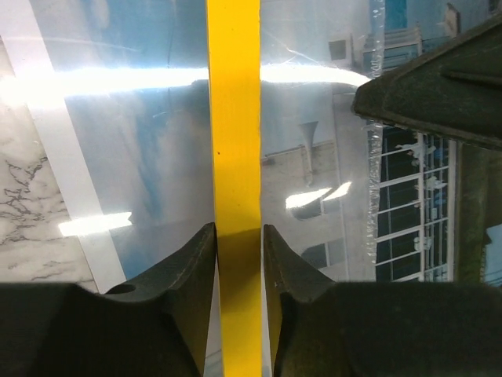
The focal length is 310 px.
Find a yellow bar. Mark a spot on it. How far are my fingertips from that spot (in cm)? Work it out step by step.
Where the fingertips would meet: pixel (239, 231), depth ≈ 14.9 cm
Yellow bar: pixel (232, 20), depth ≈ 11.4 cm
Ahead = object depth − fingertip depth = 11.4 − 14.9 = -3.5 cm
Right of the fingertips ≈ -0.1 cm
Down from the fingertips ≈ -8.3 cm
Total distance = √(ahead² + right² + down²) = √((-3.5)² + (-0.1)² + (-8.3)²) = 9.0 cm
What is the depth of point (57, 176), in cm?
14.0
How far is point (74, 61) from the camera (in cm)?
13.0
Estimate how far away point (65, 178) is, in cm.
14.1
